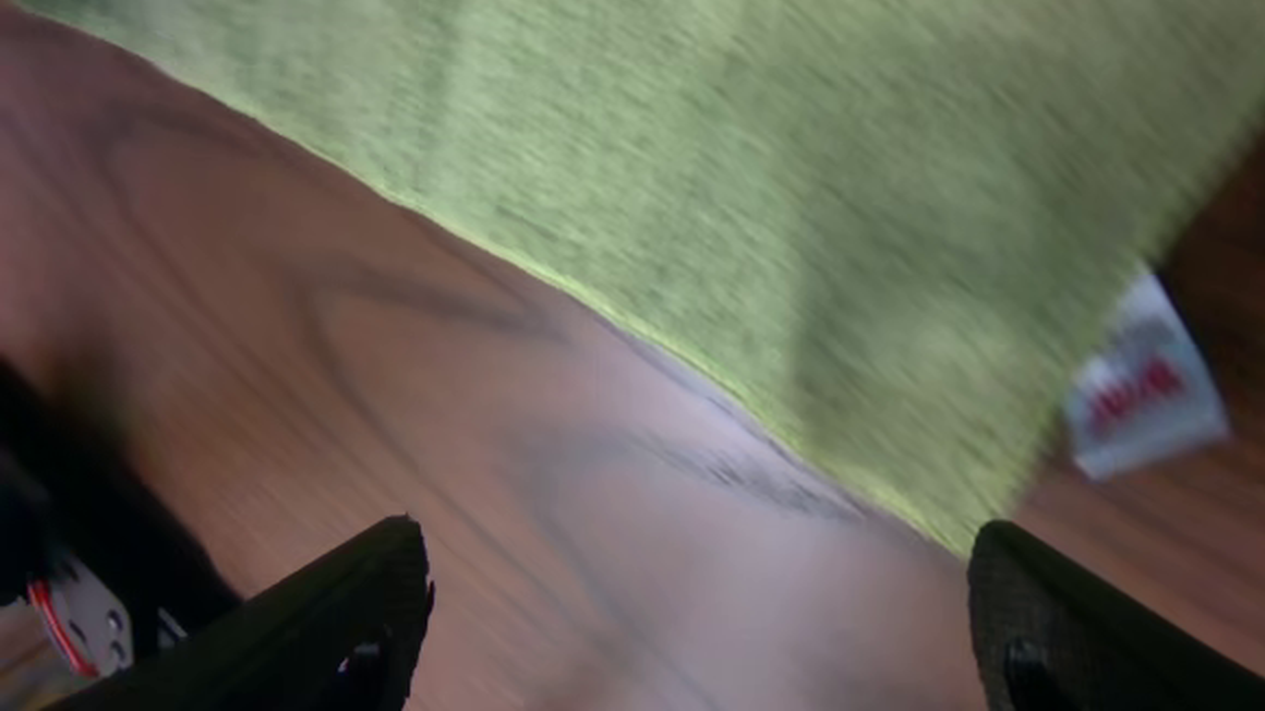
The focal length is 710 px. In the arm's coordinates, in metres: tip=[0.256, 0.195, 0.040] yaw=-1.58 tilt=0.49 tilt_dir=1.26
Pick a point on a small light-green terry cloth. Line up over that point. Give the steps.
Small light-green terry cloth: at (840, 142)
Spot straight below the gripper: (814, 423)
Offset right in the picture ≈ 0.003 m
Offset up in the picture ≈ 0.054 m
Picture right, in the arm's axes = (cos(yaw), sin(yaw)) = (cos(-1.58), sin(-1.58)) = (-0.009, -1.000)
Picture up, in the arm's axes = (-sin(yaw), cos(yaw)) = (1.000, -0.009)
Move = offset right × picture right + offset up × picture up = 0.003 × (-0.009, -1.000) + 0.054 × (1.000, -0.009) = (0.054, -0.003) m
Target = tip + move = (0.256, 0.195) + (0.054, -0.003) = (0.310, 0.192) m
Length of the move = √(0.054² + (-0.003)²) = 0.054 m
Lined up already (within 0.02 m)? 0.054 ≥ 0.02, so no
